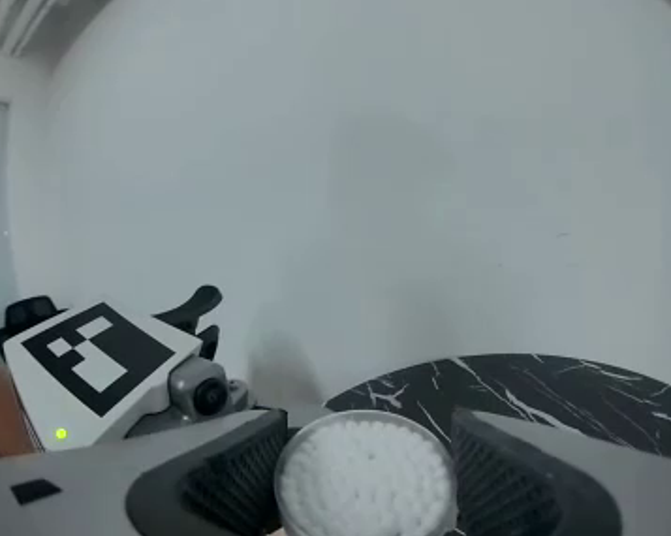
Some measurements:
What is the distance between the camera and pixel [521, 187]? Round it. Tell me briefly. It's 58 cm away.
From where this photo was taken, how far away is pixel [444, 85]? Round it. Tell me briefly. Somewhere near 60 cm.
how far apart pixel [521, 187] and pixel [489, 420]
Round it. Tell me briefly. Close to 68 cm.
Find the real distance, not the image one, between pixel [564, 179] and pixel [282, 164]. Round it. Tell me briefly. Roughly 74 cm in a straight line.
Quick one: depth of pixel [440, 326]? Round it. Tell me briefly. About 70 cm.
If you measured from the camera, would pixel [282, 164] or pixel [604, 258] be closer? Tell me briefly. pixel [604, 258]
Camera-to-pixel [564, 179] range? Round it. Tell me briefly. Depth: 54 cm.
